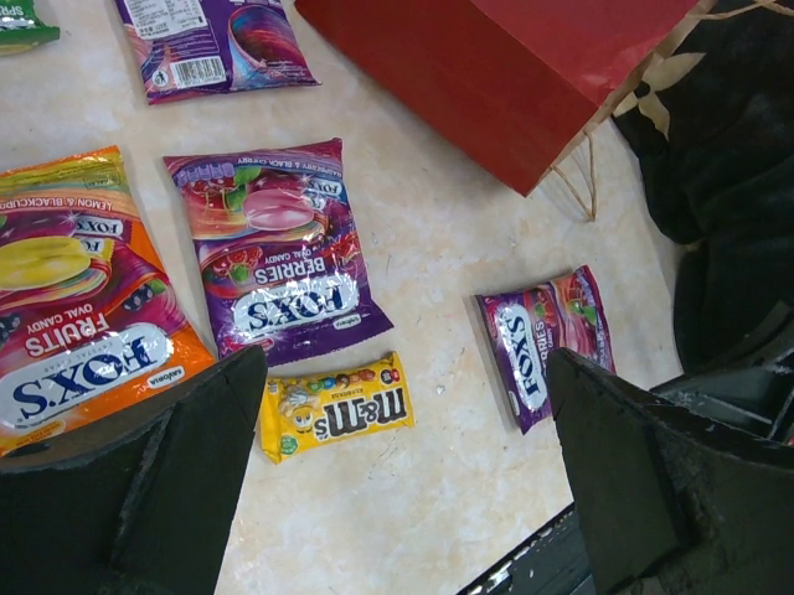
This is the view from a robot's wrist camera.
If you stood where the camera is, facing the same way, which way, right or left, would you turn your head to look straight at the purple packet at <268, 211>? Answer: Left
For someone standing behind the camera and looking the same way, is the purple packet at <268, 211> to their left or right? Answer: Left
